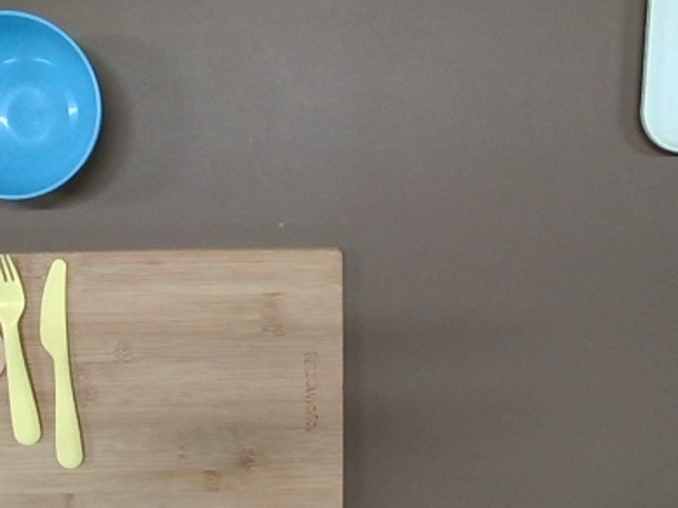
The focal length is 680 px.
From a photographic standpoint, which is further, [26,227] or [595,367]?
[595,367]

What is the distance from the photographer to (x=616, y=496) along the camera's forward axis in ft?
1.97

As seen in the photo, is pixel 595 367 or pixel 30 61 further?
pixel 595 367

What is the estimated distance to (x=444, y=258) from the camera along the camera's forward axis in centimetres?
56.8

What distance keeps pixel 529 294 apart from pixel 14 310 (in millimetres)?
423

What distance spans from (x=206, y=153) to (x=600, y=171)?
12.72 inches

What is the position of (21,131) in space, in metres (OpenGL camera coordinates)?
(-0.253, 0.098, -0.518)

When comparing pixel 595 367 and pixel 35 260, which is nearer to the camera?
pixel 35 260

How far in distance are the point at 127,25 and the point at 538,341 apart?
1.395 ft

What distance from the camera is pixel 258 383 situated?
548 millimetres

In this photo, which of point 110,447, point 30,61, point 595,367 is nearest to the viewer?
point 30,61

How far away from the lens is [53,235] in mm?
537

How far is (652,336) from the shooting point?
1.934 ft

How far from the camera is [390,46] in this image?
549 mm

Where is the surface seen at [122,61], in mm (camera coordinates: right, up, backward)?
(-174, 154, -531)

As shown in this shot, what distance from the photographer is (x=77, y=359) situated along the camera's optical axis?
0.53m

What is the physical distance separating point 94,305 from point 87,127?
0.14m

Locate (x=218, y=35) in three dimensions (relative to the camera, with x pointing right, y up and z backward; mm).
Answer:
(-97, 174, -536)

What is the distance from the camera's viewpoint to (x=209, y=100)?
54.0 cm

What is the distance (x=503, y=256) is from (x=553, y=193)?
0.07 metres

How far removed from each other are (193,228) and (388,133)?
6.95 inches

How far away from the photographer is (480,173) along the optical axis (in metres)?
0.56

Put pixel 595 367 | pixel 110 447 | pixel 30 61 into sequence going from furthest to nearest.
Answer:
1. pixel 595 367
2. pixel 110 447
3. pixel 30 61
